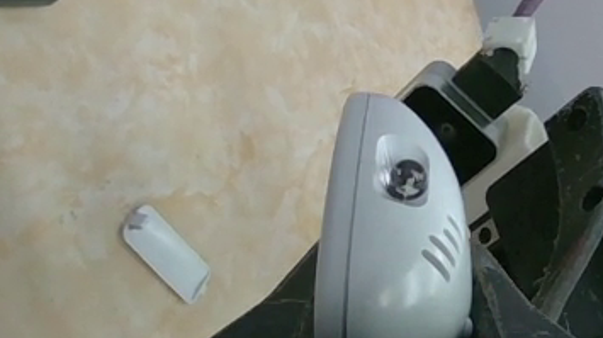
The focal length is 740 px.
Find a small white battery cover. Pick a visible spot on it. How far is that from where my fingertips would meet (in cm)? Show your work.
Where the fingertips would meet: pixel (399, 262), depth ~ 14.9 cm
Small white battery cover: pixel (155, 242), depth ~ 41.1 cm
Ahead = object depth - fingertip depth = 41.1 - 14.9 = 26.2 cm
Right of the fingertips ~ -13.7 cm
Down from the fingertips ~ 2.3 cm
Straight-line distance = sqrt(ahead**2 + right**2 + down**2) = sqrt(26.2**2 + (-13.7)**2 + 2.3**2) = 29.7 cm
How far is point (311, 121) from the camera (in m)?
0.555
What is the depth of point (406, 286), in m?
0.089
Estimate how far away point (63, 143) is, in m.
0.383
